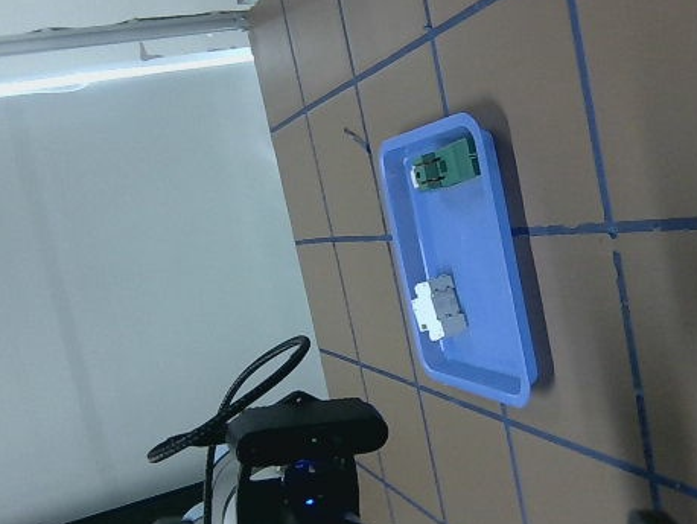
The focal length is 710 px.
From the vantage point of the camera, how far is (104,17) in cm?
148.2

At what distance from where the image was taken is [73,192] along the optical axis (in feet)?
7.80

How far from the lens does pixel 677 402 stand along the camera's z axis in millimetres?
603

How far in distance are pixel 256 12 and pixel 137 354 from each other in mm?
1421

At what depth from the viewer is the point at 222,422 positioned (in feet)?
1.30

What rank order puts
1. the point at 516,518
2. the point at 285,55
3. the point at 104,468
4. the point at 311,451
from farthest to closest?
the point at 104,468 > the point at 285,55 > the point at 516,518 > the point at 311,451

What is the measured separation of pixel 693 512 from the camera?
614 millimetres

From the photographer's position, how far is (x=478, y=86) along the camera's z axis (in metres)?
0.77

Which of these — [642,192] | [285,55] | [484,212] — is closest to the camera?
[642,192]

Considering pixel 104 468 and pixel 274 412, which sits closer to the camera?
pixel 274 412

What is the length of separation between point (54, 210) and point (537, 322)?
6.542 ft

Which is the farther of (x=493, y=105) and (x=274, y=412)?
(x=493, y=105)

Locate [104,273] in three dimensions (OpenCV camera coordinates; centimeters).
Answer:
(-82.6, 3.9, 240.2)

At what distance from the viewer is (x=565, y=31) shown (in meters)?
0.63

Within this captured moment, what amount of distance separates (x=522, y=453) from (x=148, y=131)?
1.96 meters

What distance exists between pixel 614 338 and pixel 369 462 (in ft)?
2.71

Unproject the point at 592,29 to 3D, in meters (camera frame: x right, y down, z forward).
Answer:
(0.206, -0.196, 0.599)

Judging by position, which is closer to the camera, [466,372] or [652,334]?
[652,334]

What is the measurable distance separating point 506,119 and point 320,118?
1.734 ft

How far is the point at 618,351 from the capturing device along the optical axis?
657 mm

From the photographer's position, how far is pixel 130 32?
1427mm

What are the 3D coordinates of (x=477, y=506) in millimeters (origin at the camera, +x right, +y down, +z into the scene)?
(184, 350, 1005)

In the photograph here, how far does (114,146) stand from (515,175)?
1.96 m
